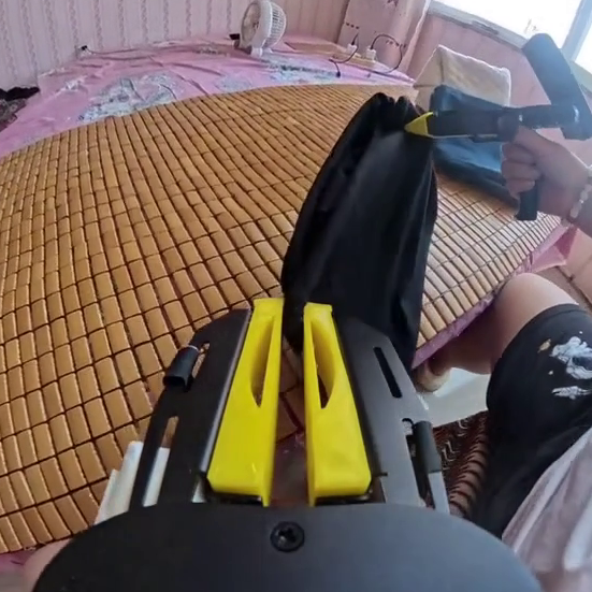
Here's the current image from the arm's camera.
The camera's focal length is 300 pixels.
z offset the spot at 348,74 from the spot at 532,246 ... 50.5 centimetres
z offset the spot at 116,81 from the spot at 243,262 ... 42.7 centimetres
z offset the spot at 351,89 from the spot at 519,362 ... 58.8 centimetres
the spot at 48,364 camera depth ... 27.9 centimetres
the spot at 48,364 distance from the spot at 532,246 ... 87.6 centimetres
